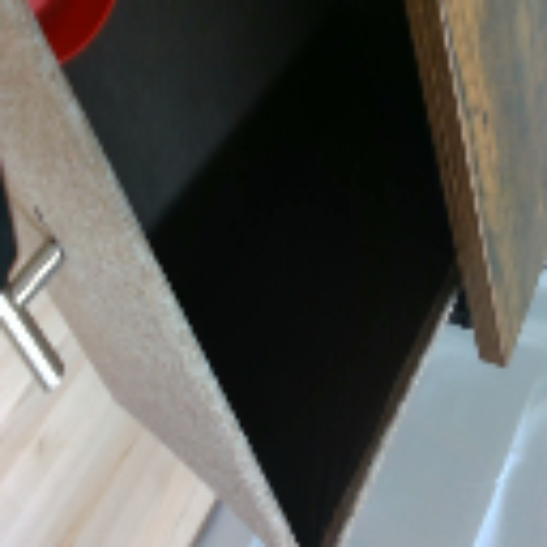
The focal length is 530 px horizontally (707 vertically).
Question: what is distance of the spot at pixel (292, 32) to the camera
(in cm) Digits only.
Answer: 42.9

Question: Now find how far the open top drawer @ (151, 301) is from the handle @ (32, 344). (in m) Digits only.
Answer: 0.087

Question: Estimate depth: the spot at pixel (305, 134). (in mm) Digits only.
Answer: 392

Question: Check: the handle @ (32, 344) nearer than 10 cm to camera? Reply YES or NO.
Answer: NO

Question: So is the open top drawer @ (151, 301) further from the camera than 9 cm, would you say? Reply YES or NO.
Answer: YES

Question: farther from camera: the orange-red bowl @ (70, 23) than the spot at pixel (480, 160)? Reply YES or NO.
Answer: YES

